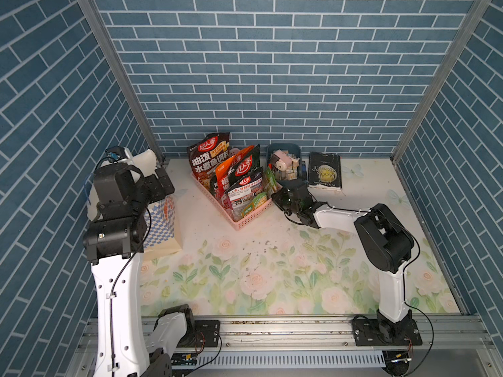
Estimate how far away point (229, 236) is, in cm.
96.9
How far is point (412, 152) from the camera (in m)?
1.152
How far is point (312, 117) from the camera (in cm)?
109.0
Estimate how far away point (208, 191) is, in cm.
99.9
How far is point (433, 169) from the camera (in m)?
0.999
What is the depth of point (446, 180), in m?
0.926
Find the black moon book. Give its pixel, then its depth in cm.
(324, 168), 116.8 cm
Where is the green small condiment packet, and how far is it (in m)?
(257, 200), 0.932 m
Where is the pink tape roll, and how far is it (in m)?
(284, 162), 1.113 m
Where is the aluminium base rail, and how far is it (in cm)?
(432, 342), 69.4 cm
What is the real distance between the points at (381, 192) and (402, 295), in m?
0.582
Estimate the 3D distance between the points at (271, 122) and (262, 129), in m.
0.054
